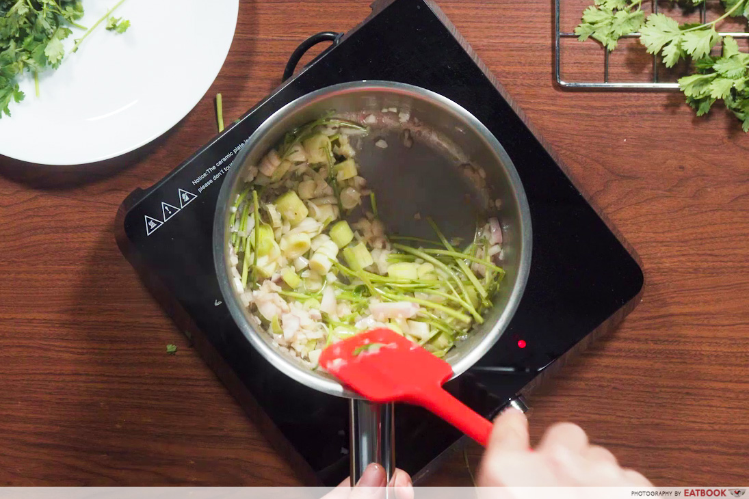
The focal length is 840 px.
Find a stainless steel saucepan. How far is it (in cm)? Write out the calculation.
Pixel: (402, 204)
Edges: (351, 478), (426, 89)
Span in pixels = √((426 - 351)² + (478 - 89)²) = 396 px
Actual span ≈ 26.4 cm
Distance from the camera = focal length · actual span / span in pixels = 840 · 26.4 / 396 = 56.0 cm
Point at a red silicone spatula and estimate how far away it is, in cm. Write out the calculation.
Pixel: (401, 376)
Edges: (333, 343), (490, 422)
Span in pixels = √((490 - 333)² + (422 - 343)²) = 176 px
Actual span ≈ 10.9 cm
Distance from the camera = focal length · actual span / span in pixels = 840 · 10.9 / 176 = 52.0 cm
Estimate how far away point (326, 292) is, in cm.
57.6
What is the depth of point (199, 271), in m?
0.58
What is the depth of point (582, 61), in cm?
63.7
